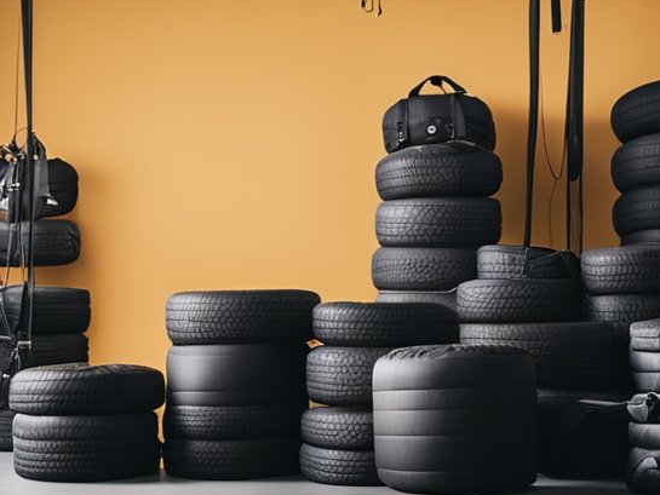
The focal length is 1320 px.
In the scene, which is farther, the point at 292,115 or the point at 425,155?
the point at 292,115

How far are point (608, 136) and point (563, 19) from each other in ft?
3.09

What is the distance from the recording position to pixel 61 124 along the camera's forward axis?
9390 millimetres

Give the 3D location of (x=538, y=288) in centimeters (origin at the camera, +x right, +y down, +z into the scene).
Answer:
(93, 18, 592)

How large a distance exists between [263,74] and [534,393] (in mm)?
4837

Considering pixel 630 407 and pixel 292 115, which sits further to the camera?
pixel 292 115

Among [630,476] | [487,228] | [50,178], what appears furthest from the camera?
[50,178]

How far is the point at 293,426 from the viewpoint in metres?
5.76

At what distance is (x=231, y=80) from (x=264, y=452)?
435cm

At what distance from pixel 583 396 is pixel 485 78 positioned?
417 centimetres

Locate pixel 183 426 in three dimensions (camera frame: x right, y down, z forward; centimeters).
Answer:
(-63, 77, 568)

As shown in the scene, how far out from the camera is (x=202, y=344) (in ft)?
19.1

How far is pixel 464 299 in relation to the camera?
6.05 meters

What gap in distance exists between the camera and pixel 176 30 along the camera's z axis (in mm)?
9458

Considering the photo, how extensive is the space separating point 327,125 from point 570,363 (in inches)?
161

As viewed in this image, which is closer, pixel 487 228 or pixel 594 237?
pixel 487 228

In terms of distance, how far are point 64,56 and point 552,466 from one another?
5.33 meters

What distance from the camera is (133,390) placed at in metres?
5.69

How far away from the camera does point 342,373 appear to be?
549 centimetres

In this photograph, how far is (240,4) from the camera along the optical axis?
9461 mm

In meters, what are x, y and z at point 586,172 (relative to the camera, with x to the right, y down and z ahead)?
(1.85, -0.54, 9.49)

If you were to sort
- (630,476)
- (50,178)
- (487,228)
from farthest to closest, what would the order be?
(50,178) > (487,228) > (630,476)

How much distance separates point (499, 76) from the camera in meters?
9.42
